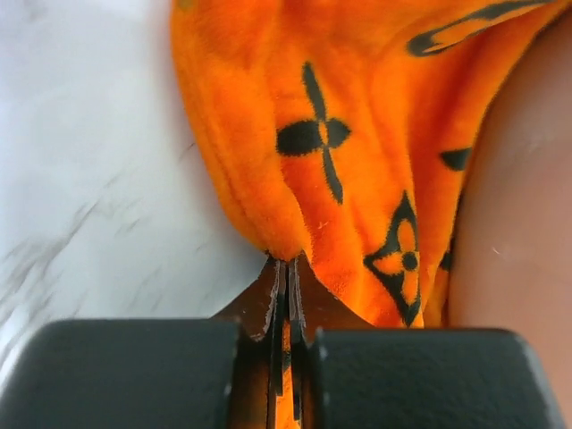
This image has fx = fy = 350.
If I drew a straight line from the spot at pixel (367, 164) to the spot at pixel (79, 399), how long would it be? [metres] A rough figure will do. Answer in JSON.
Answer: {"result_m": 0.15}
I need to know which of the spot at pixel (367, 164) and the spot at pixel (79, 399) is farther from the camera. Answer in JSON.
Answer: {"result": "spot at pixel (367, 164)"}
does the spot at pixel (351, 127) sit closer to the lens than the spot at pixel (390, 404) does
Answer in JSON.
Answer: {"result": false}
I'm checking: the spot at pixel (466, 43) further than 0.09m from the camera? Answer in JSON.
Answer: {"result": true}
